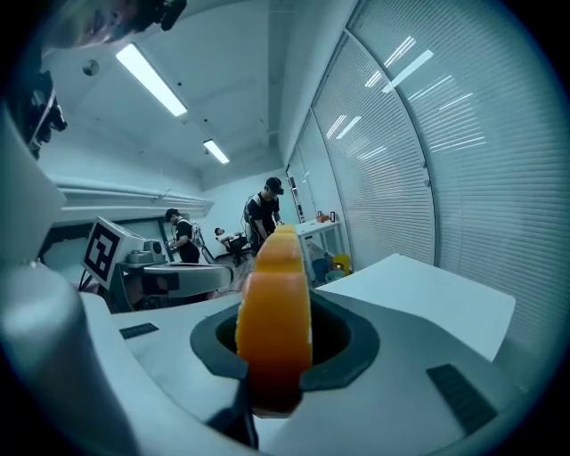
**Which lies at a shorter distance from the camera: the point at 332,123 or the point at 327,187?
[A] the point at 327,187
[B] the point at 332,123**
[B] the point at 332,123

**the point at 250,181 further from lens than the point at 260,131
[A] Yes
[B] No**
[A] Yes

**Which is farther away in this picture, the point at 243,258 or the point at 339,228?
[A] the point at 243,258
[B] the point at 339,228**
[A] the point at 243,258

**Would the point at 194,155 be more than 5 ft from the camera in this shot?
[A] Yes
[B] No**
[A] Yes

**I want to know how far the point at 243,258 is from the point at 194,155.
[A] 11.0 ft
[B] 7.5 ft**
[A] 11.0 ft

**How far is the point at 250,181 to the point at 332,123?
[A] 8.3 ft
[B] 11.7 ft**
[B] 11.7 ft

